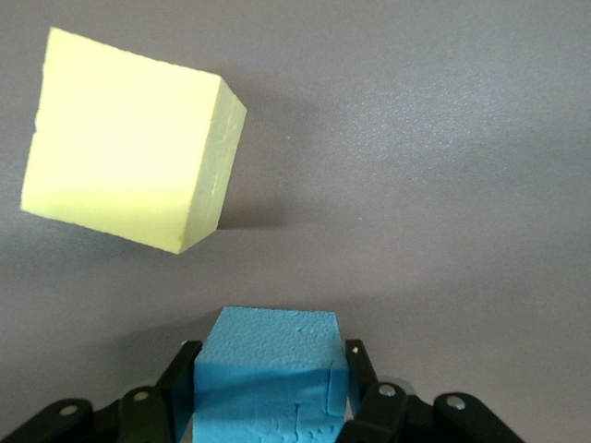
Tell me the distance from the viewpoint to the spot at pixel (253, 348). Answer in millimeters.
The image puts the spot at pixel (253, 348) at a depth of 144 mm.

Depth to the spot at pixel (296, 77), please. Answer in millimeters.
The distance between the camera and the spot at pixel (296, 77) comes out to 173 mm.

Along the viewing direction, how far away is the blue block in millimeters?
The range from the camera to the blue block is 154 mm.

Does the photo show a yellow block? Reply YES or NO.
YES

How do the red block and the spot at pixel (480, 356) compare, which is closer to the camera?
I can't see the red block here.

